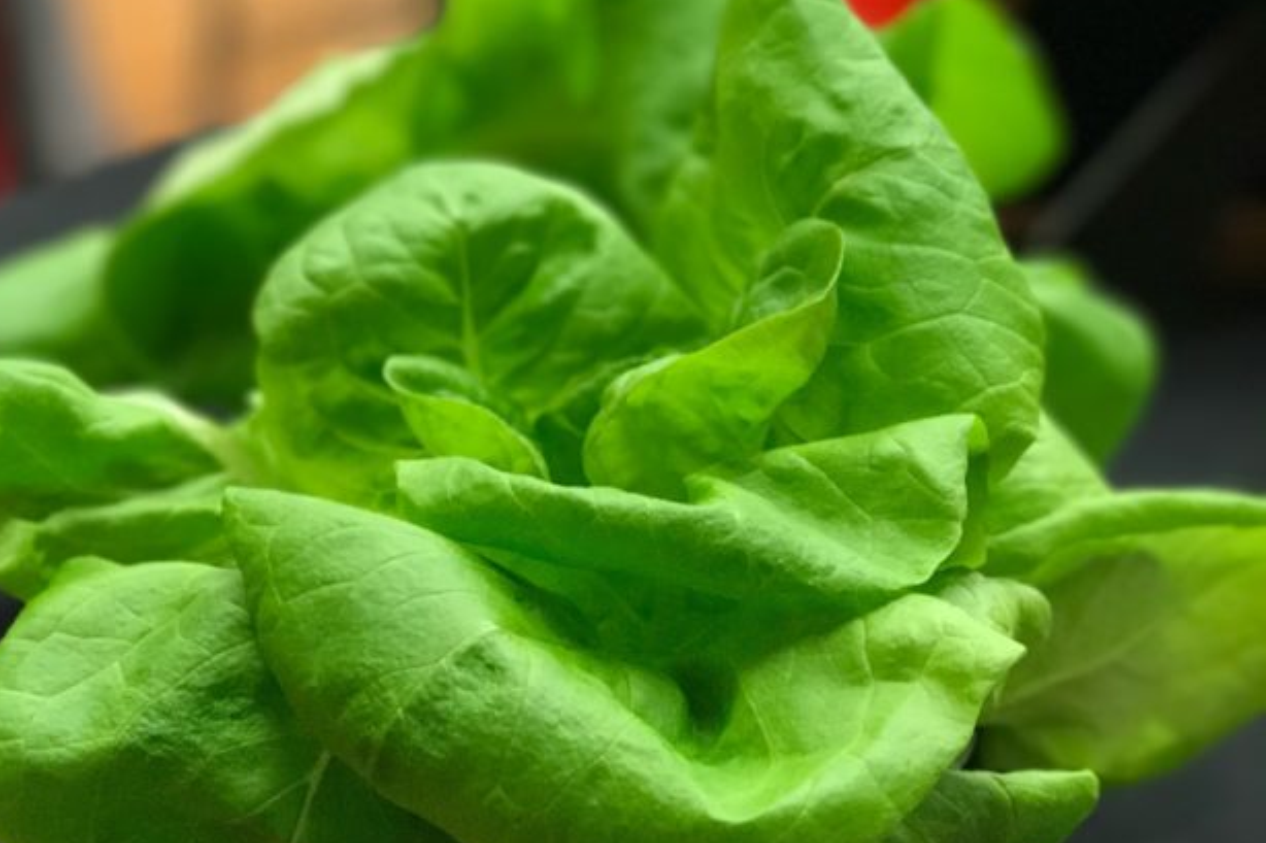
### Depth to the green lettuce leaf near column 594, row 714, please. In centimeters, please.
55.5

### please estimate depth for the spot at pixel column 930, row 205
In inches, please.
23.2

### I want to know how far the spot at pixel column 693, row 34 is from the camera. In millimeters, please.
658

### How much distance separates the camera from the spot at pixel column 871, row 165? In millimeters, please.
591

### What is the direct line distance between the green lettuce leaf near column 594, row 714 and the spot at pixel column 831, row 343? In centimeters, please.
7.9

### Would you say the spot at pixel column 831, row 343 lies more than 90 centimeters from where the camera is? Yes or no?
No.

